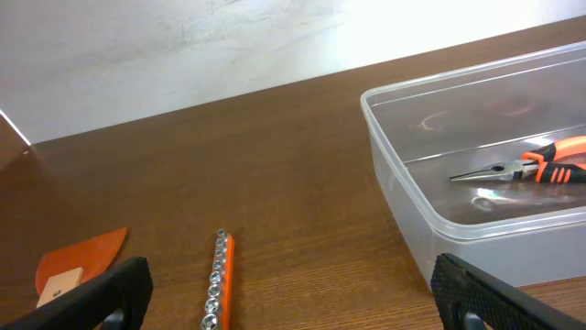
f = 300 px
From the viewpoint of someone looking back toward the camera, is the container at (456, 120) on their left or right?
a. left
b. right
=> a. left
In a per-half count of items, which half's total, right or left, does the pliers at (534, 164) add to?
a. right
b. left
=> a. right
